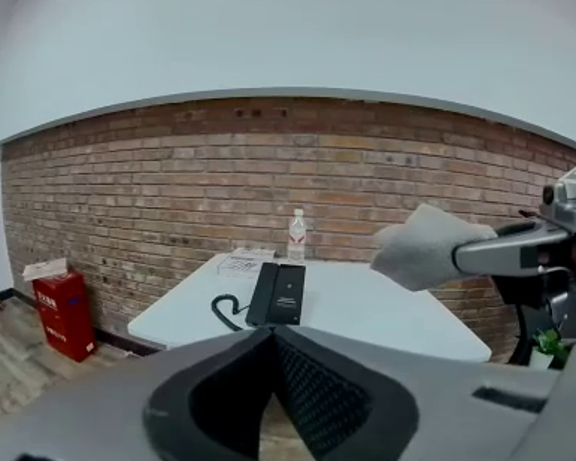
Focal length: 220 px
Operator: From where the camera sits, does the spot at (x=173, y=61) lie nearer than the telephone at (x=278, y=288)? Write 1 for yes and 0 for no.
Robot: 0
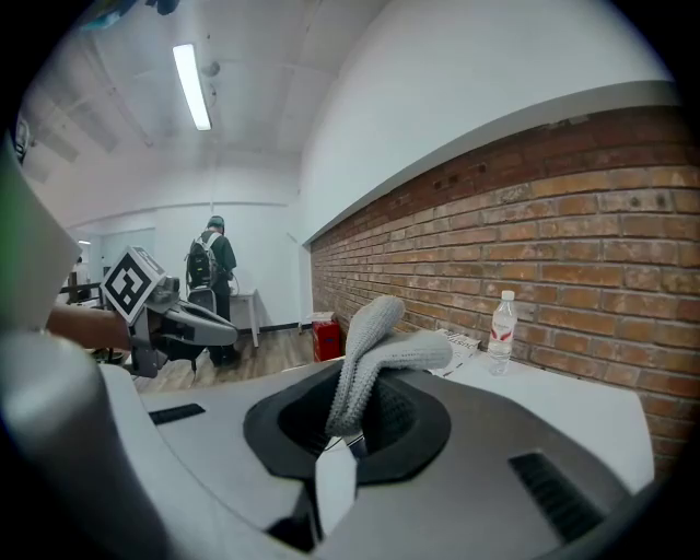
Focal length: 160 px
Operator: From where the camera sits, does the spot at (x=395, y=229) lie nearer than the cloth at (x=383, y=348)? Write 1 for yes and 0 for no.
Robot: 0
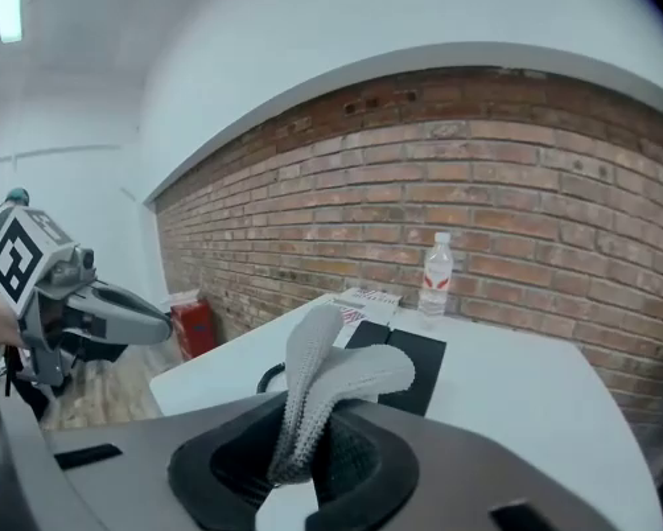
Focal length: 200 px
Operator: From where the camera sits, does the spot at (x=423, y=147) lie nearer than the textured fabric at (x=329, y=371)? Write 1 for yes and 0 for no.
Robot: 0
